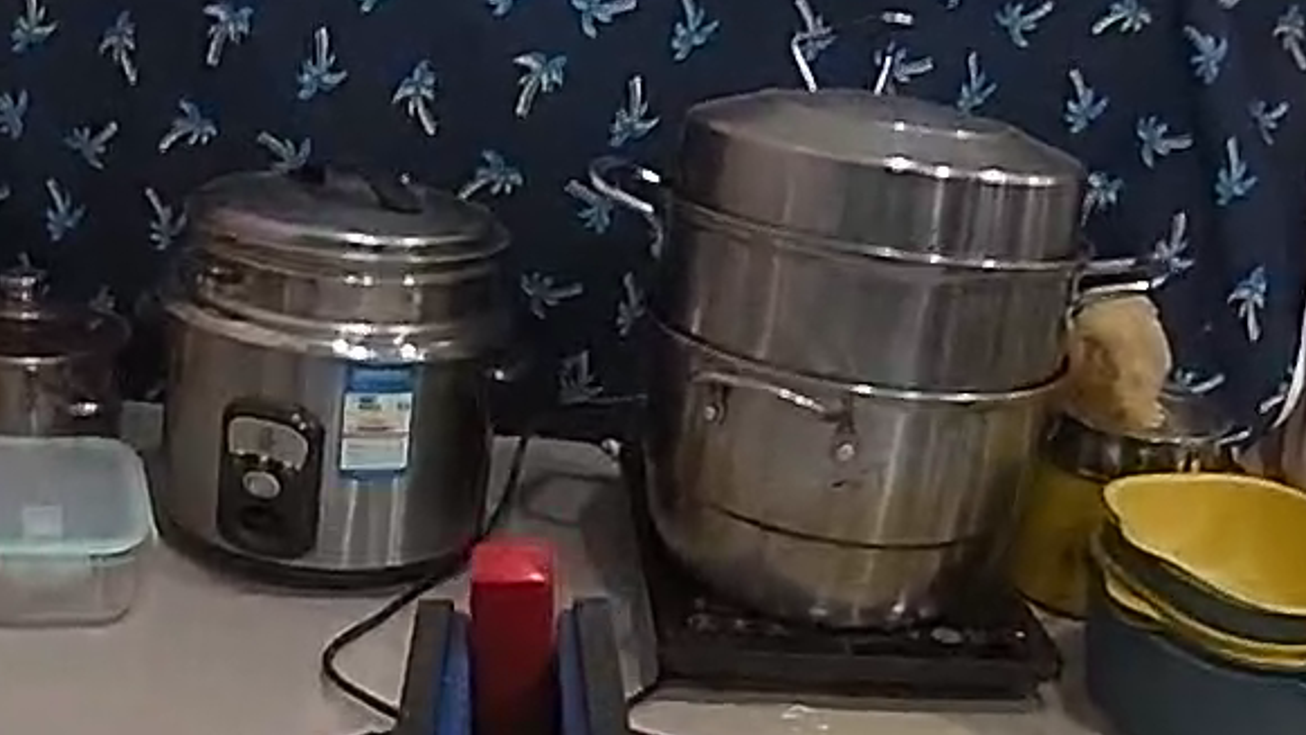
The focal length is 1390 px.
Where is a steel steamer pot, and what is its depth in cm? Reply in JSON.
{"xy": [864, 261], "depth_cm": 80.2}
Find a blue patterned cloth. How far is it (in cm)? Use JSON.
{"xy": [39, 37], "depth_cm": 114.8}
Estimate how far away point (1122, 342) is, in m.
0.95
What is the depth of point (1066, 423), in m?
1.00
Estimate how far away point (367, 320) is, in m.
0.91
